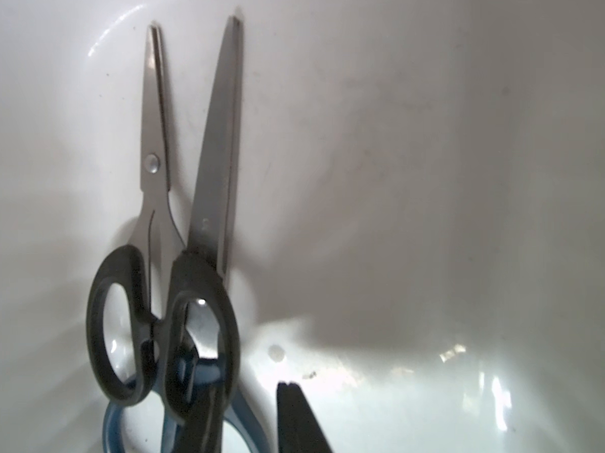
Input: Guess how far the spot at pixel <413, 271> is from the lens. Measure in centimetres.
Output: 10.1
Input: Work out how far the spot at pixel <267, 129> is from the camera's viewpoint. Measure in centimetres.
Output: 9.8
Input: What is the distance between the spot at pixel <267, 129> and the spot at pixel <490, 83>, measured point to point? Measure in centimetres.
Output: 5.5
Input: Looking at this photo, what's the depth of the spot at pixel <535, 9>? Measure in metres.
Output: 0.081
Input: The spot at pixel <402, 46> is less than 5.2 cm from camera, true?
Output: No
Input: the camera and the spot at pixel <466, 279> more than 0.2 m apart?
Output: No
